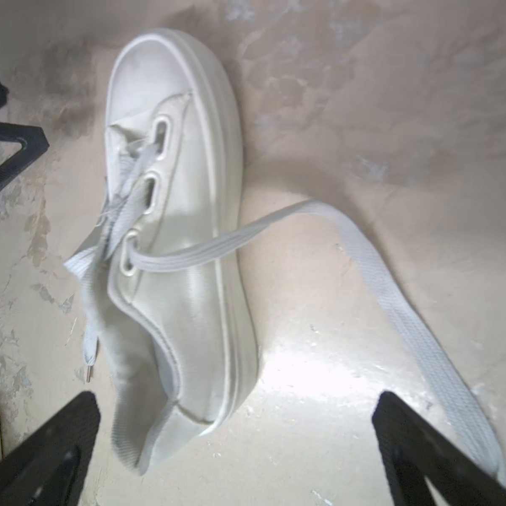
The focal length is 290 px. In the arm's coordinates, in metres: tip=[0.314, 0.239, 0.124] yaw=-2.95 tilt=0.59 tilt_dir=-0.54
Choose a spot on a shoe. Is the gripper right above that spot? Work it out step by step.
Shoe: pixel (155, 264)
Where the gripper would land: (307, 315)
Gap right in the picture: about -0.064 m
Gap up in the picture: about 0.038 m
Picture right, in the arm's axes = (cos(yaw), sin(yaw)) = (cos(-2.95), sin(-2.95)) = (-0.982, -0.190)
Picture up, in the arm's axes = (-sin(yaw), cos(yaw)) = (0.190, -0.982)
Move = gap right * picture right + gap up * picture up = -0.064 * (-0.982, -0.190) + 0.038 * (0.190, -0.982) = (0.070, -0.025) m
Goal = tip + move = (0.314, 0.239) + (0.070, -0.025) = (0.384, 0.214) m
Distance to move = sqrt(0.070^2 + (-0.025)^2) = 0.074 m
Lined up (within 0.02 m)? 0.074 >= 0.02, so no
